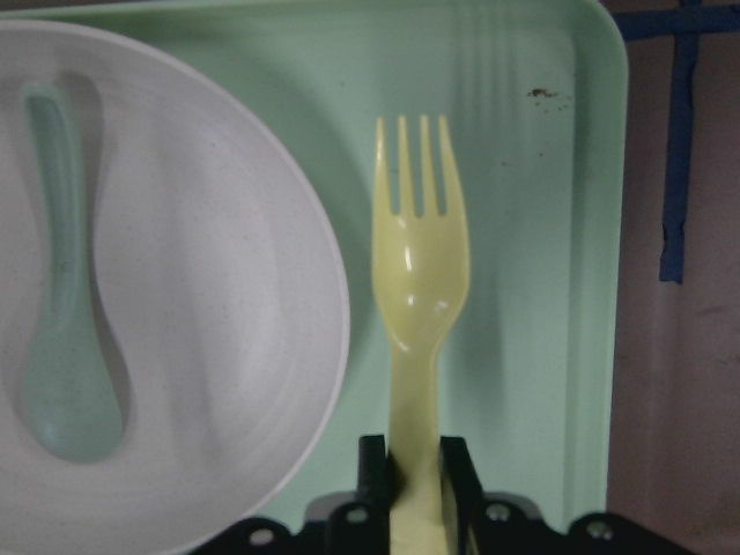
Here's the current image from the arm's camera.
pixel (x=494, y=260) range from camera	221 mm
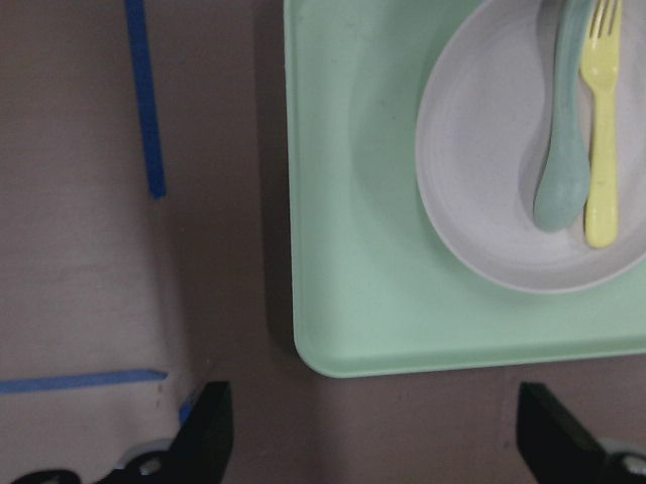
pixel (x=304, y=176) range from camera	300 mm
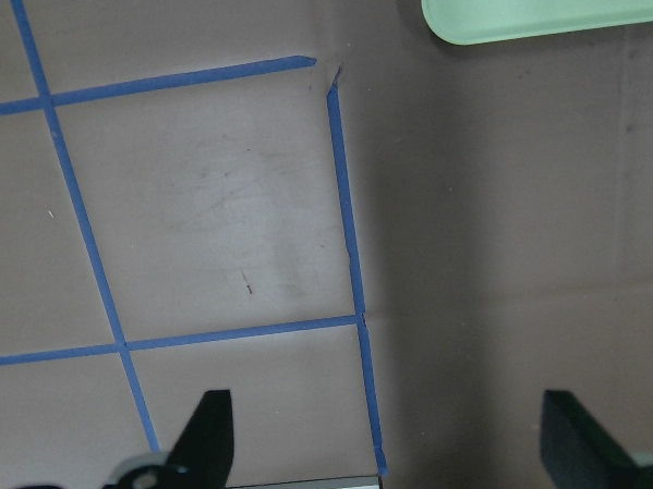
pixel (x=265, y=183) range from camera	445 mm
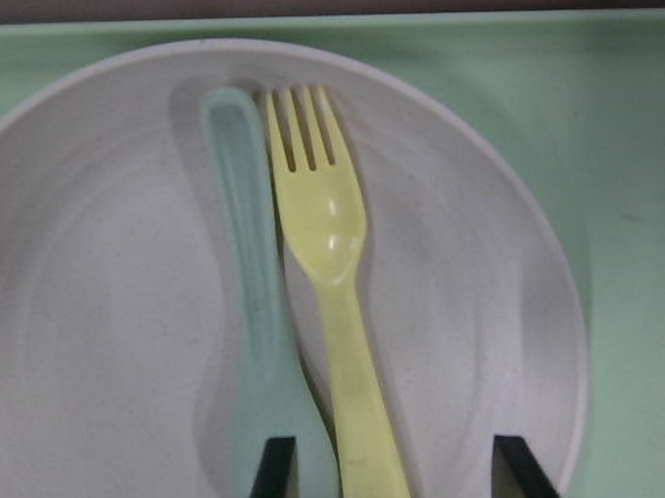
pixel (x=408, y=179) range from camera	194 mm
